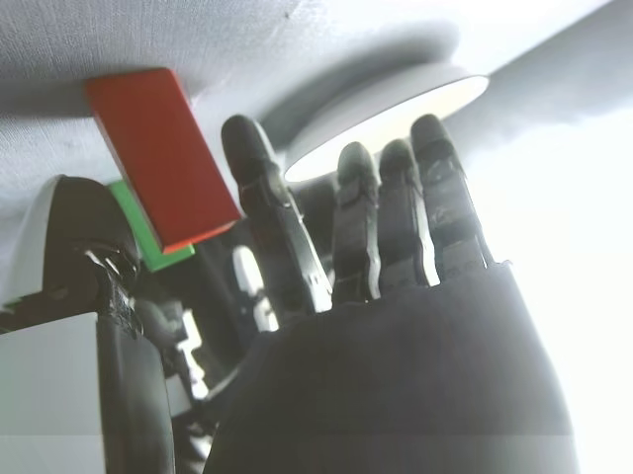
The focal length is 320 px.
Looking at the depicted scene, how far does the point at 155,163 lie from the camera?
0.10 metres

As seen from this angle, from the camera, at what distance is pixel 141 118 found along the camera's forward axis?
0.341ft

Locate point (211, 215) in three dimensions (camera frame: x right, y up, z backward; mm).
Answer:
(-43, 12, -110)

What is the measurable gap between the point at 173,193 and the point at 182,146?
1.6 cm

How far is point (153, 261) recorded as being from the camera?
199 mm

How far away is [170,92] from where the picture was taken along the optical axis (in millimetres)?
109

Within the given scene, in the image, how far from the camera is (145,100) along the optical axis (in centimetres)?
10.5

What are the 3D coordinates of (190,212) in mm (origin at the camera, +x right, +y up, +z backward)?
(-49, 13, -108)

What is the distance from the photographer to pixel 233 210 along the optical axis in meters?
0.11

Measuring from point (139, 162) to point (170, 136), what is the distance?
13mm

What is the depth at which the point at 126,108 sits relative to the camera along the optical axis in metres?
0.10

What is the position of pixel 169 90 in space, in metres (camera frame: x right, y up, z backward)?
(-0.057, 0.054, -0.109)

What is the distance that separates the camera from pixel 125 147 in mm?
101

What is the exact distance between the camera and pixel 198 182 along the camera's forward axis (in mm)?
110
